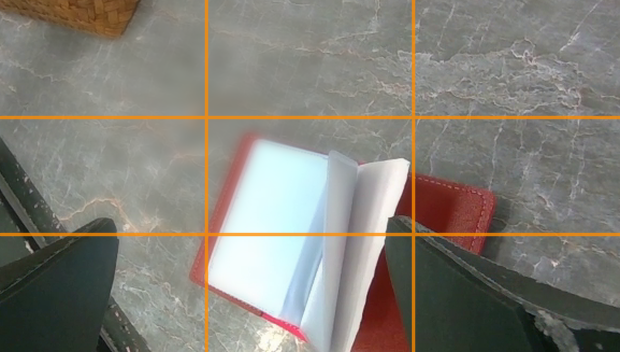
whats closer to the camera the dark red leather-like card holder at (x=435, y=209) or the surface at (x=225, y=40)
dark red leather-like card holder at (x=435, y=209)
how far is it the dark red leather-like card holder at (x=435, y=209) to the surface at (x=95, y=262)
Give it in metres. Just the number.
0.165
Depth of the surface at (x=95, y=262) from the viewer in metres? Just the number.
0.121
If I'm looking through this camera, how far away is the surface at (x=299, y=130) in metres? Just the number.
0.296
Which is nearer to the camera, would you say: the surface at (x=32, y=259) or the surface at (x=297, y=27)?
surface at (x=32, y=259)
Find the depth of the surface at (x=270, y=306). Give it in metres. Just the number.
0.261
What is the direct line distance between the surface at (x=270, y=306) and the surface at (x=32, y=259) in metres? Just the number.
0.177
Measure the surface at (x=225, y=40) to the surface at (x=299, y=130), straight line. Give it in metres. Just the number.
0.101
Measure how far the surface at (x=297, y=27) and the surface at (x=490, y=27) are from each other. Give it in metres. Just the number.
0.120
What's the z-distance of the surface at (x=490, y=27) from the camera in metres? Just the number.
0.265
